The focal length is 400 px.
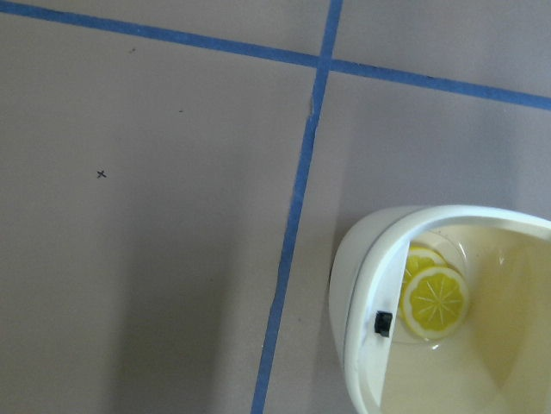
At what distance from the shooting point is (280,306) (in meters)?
0.337

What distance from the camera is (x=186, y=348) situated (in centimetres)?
33.8

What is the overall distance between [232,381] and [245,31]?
0.966ft

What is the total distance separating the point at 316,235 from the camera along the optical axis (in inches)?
13.18

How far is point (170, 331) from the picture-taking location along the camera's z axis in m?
0.338

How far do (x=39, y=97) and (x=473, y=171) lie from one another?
36.9 centimetres

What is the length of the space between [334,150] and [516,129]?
152 millimetres

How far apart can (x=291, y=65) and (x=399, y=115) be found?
0.323 ft

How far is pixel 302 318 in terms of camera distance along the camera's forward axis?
33.7 centimetres

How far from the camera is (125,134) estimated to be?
334mm

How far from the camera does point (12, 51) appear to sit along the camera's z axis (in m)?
0.334

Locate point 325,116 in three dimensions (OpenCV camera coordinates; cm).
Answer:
(4.0, -7.4, 33.2)

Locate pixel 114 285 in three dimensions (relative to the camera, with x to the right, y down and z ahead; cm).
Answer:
(-13.8, 6.8, 33.8)

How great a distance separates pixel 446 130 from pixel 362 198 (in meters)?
0.090

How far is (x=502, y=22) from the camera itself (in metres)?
0.329

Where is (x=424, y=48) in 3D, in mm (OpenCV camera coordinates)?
(123, -130, 330)

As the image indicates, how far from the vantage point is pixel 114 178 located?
336 mm

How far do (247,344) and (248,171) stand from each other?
0.147 meters
